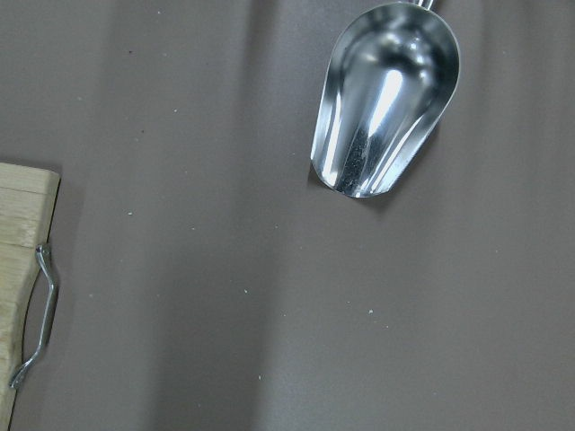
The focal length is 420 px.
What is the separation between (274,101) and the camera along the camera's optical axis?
1.164ft

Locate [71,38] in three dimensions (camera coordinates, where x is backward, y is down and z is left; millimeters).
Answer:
(-368, -157, 193)

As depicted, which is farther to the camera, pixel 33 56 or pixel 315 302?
pixel 33 56

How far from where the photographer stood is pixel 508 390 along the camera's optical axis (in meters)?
0.33

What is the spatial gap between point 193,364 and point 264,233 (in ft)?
0.40

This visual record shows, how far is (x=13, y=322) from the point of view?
332 millimetres

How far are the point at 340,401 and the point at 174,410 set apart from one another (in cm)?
13.3

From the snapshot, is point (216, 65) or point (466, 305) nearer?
point (466, 305)

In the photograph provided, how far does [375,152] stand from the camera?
32.6 cm

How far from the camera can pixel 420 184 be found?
0.34 metres

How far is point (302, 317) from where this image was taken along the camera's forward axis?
0.34 meters

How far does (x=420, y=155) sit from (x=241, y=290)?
186 millimetres

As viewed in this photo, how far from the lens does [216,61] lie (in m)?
0.36

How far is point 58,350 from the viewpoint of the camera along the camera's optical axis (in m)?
0.34

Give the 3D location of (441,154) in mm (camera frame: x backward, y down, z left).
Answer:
(-344, -49, -127)

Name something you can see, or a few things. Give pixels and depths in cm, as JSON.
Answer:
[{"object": "metal scoop", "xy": [385, 99], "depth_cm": 32.5}]

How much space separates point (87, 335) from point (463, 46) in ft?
1.30
